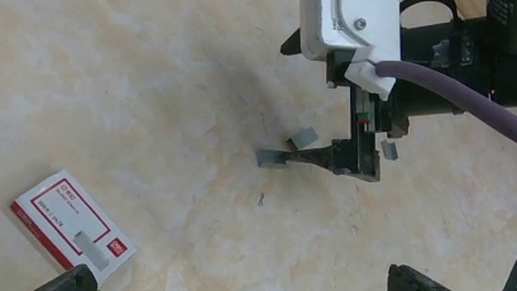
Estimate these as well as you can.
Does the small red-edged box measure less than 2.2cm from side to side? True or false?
False.
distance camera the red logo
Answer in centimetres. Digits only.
30.1
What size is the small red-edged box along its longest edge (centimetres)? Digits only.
6.7
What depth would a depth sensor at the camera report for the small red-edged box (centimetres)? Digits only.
29.0
